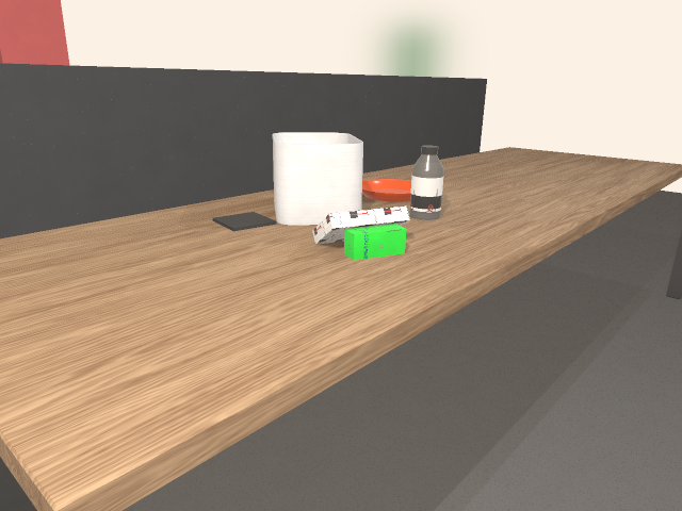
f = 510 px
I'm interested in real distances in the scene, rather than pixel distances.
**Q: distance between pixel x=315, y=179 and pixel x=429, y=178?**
8.0 inches

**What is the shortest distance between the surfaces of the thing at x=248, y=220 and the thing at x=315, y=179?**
0.3 inches

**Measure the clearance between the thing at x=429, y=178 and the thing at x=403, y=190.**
2.8 inches

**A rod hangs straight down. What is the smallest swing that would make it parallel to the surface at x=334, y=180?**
0°

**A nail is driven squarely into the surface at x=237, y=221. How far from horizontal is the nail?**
89°

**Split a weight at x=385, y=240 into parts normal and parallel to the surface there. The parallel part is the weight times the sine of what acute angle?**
90°

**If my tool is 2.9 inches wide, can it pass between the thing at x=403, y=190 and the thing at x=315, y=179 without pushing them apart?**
nope

